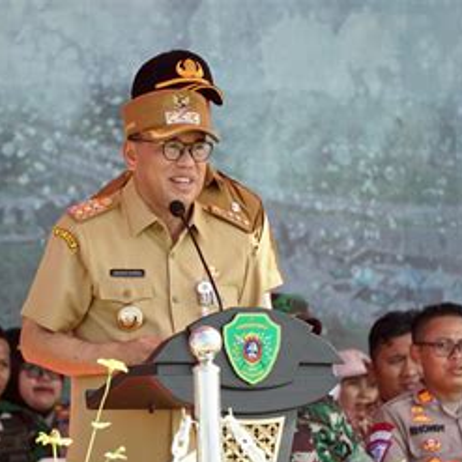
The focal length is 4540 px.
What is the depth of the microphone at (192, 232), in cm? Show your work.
Opposite edges: (171, 200), (224, 308)
Actual size parallel to the image plane ≈ 32.5 cm
Size in the image = √((224 - 171)² + (308 - 200)²) = 120 px
Depth = focal length · actual size / size in the image = 4540 · 32.5 / 120 = 1229.6 cm
